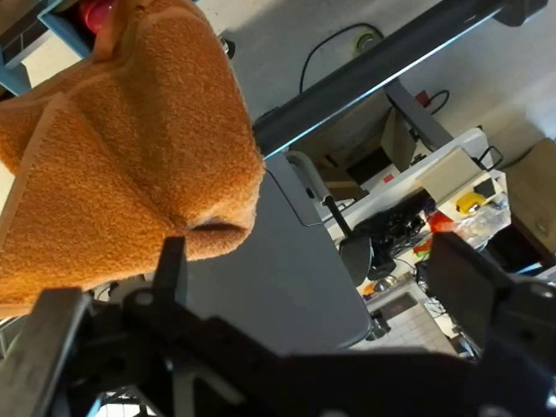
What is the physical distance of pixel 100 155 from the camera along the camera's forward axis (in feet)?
0.793

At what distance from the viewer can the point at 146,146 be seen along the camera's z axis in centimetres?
25.2

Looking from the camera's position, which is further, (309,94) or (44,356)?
(309,94)

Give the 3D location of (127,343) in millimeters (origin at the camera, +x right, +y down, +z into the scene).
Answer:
(-34, 30, 99)

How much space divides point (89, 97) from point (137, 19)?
60 mm

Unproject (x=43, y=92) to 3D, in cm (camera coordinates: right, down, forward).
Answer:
(-15.6, -7.7, 28.6)

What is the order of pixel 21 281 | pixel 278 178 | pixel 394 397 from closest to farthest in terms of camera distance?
pixel 394 397, pixel 21 281, pixel 278 178

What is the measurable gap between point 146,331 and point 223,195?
0.479 feet

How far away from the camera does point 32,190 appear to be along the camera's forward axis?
8.94 inches

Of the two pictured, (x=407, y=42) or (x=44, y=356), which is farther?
(x=407, y=42)

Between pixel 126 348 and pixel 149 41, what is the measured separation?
0.751ft

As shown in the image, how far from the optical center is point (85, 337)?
0.330 ft

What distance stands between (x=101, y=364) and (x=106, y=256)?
15.1 cm

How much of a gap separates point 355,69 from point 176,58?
4.22 inches

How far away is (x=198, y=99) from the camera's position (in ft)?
0.831

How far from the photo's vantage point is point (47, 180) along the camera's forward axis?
22.9 cm

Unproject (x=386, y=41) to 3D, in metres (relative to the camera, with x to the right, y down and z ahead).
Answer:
(0.056, -0.087, 0.238)

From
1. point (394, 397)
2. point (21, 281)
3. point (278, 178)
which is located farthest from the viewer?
point (278, 178)

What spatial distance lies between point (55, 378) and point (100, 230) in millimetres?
163

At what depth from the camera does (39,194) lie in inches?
8.97

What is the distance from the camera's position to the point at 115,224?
23.4cm

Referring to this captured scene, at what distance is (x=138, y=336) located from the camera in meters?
0.100
